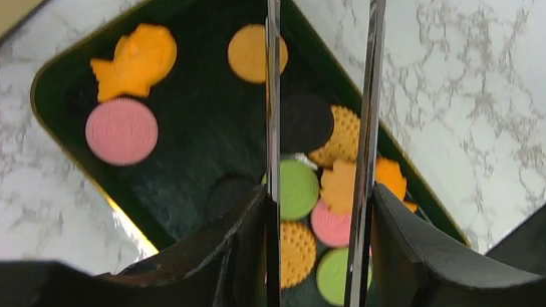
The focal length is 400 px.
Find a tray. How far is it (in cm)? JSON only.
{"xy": [209, 112], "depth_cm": 28.5}
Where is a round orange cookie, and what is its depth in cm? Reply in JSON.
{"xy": [298, 241], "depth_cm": 29.0}
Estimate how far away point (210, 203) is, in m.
0.271
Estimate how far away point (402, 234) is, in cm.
9.5
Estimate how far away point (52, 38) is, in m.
0.264
